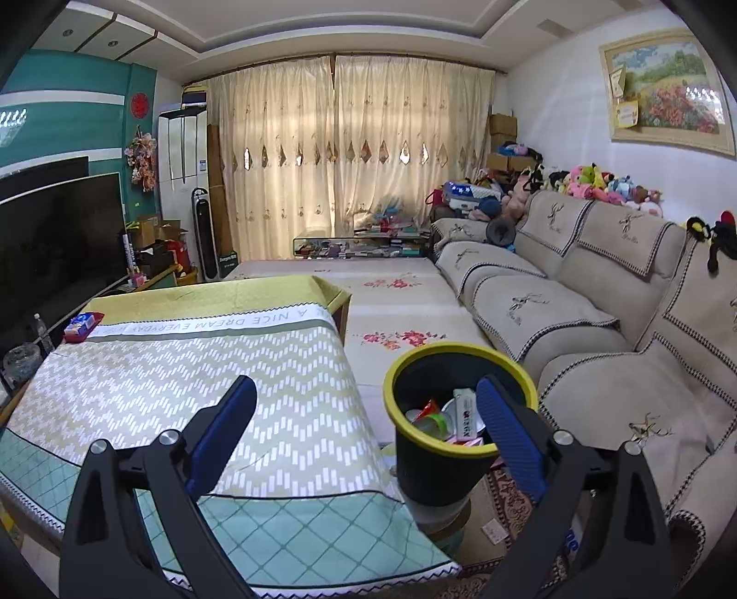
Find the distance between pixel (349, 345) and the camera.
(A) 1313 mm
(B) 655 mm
(A) 1313 mm

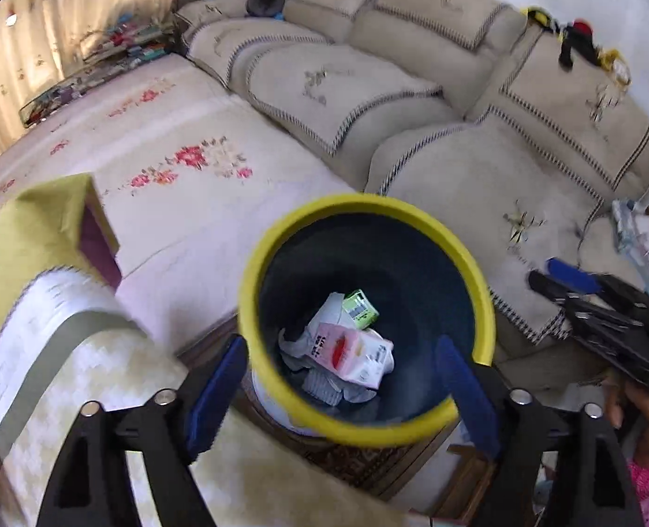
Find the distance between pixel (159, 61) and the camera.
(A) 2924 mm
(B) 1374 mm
(B) 1374 mm

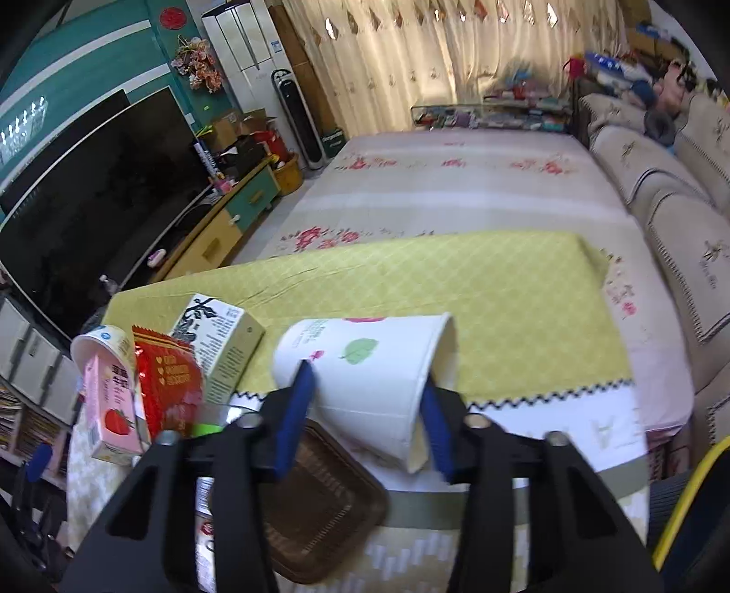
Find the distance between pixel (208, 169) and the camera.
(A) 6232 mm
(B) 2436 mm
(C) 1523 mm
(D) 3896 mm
(C) 1523 mm

